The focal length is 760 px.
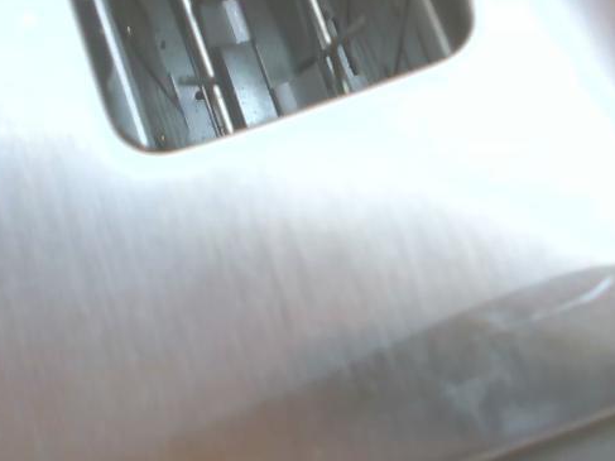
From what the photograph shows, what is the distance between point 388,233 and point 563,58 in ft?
0.09

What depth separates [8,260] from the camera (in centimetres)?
8.0

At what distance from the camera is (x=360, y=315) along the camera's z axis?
7.8 cm

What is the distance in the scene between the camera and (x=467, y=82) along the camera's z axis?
0.264ft

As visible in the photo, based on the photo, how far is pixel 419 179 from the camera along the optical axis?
79 millimetres

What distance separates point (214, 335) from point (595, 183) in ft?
0.14

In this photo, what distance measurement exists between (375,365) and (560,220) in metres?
0.02

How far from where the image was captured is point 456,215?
0.258 feet

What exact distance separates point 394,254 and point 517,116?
0.02 meters

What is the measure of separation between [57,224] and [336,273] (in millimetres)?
29

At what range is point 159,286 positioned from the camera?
79mm

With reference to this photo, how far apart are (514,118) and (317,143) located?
0.02m

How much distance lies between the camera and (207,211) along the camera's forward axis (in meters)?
0.08

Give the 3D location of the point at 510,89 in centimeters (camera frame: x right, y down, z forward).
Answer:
(2.1, -1.5, 8.0)

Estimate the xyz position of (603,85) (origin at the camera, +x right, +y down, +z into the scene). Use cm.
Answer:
(3.1, -1.5, 8.0)

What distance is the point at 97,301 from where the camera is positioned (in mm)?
79

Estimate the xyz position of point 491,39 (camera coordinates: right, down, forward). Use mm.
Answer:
(20, -20, 81)

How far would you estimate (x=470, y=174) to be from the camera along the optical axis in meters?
0.08
